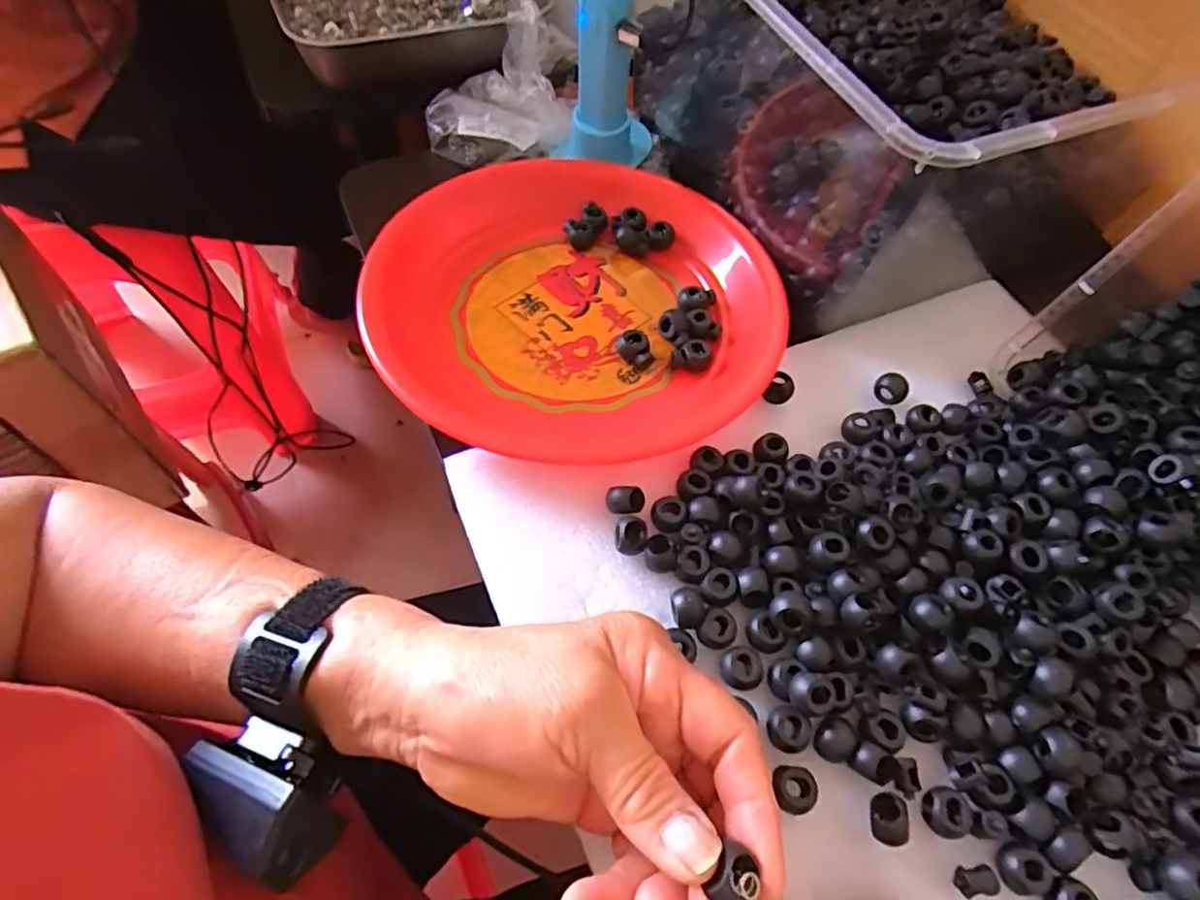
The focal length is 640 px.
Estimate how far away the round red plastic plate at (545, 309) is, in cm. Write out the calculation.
Endpoints: (356, 309), (788, 309)
Actual size ≈ 24.6 cm
Apparent size = 788 − 356 = 432 px
Depth = focal length × actual size ÷ apparent size = 640 × 24.6 ÷ 432 = 36.4 cm
